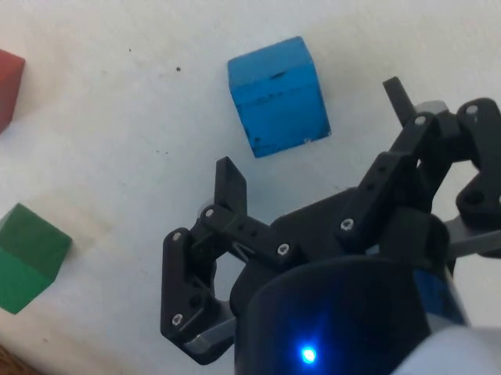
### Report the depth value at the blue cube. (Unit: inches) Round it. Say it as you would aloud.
Ten inches

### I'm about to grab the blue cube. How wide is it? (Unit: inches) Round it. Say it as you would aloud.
Two inches

